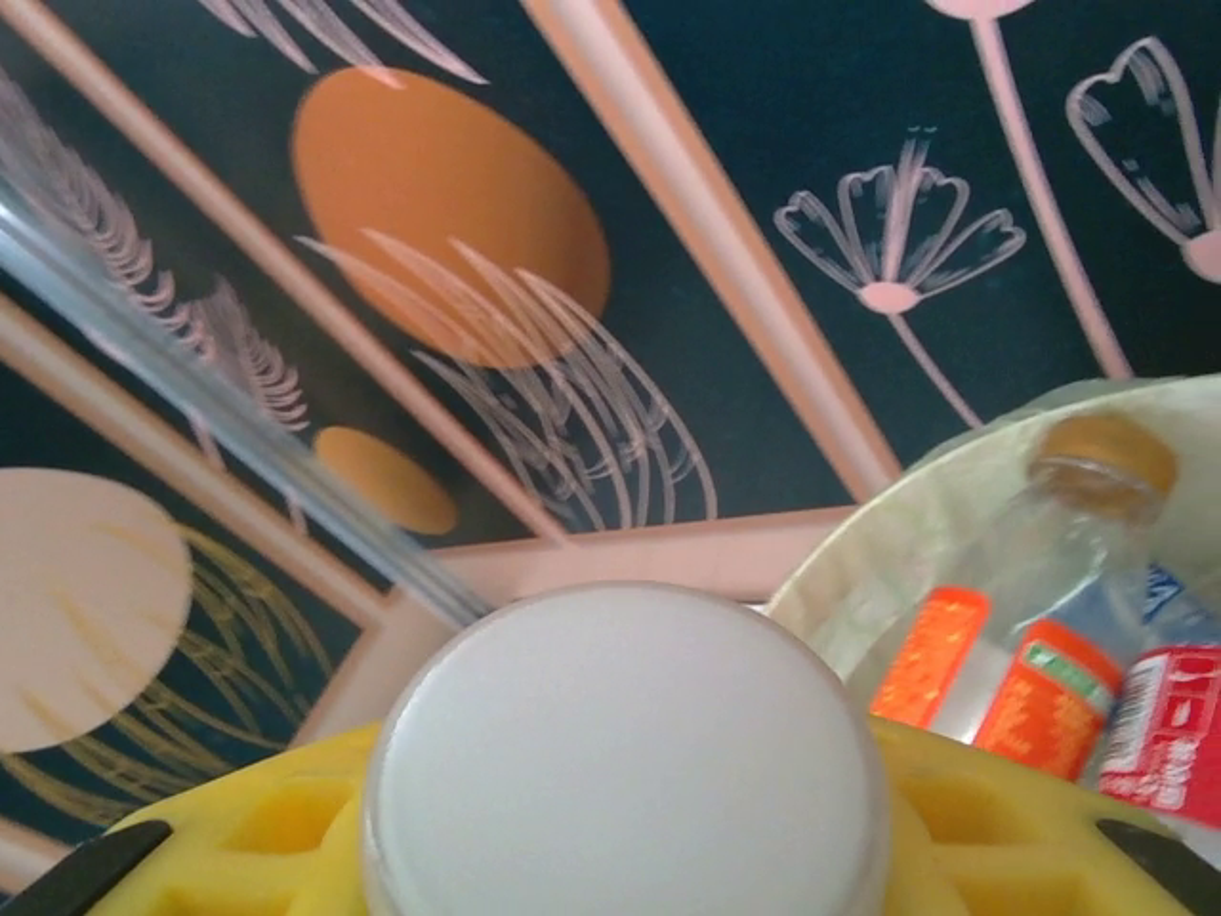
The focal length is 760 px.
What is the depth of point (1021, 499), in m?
0.25
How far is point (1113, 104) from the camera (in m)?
0.30
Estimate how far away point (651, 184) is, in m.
0.41
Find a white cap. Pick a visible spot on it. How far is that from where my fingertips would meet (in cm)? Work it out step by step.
Where the fingertips would meet: pixel (626, 744), depth ≈ 9.3 cm
White cap: pixel (617, 749), depth ≈ 6.4 cm
Ahead = object depth − fingertip depth = 6.4 − 9.3 = -2.9 cm
Right of the fingertips ≈ -0.1 cm
Down from the fingertips ≈ -1.0 cm
Total distance = √(ahead² + right² + down²) = √((-2.9)² + (-0.1)² + (-1.0)²) = 3.1 cm
